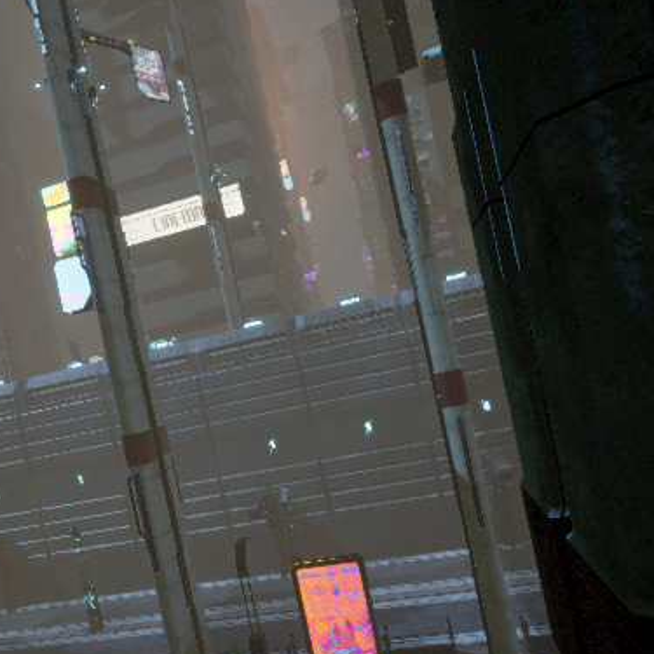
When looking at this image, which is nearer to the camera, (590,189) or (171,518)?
(590,189)

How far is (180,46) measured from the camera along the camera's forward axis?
1382 inches

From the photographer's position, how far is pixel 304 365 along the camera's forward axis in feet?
101

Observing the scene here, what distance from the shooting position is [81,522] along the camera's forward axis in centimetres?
3201

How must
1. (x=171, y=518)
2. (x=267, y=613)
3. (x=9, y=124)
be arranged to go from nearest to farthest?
(x=171, y=518), (x=267, y=613), (x=9, y=124)

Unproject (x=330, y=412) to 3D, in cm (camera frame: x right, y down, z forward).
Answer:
(7, 478, 3038)

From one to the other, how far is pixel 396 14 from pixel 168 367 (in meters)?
21.6

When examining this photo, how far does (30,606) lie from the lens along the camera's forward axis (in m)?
32.3

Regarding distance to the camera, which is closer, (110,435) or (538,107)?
(538,107)

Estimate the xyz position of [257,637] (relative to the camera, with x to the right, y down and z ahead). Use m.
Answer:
(-2.43, 10.68, 18.17)

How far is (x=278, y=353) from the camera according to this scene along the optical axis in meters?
31.3

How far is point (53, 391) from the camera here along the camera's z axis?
108 ft

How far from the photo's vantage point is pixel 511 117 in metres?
2.45

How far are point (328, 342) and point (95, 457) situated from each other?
15695 mm

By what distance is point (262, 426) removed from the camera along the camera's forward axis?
1214 inches

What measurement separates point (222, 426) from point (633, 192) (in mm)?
30636

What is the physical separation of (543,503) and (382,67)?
55.9 ft

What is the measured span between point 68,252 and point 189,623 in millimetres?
13955

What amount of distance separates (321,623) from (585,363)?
82.5 feet

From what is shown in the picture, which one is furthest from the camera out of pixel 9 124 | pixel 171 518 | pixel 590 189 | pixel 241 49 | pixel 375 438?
pixel 9 124

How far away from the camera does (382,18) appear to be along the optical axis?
1800 centimetres

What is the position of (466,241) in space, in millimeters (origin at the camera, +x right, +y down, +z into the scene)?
(9905, -5998, 42332)

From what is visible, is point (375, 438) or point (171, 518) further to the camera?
point (375, 438)
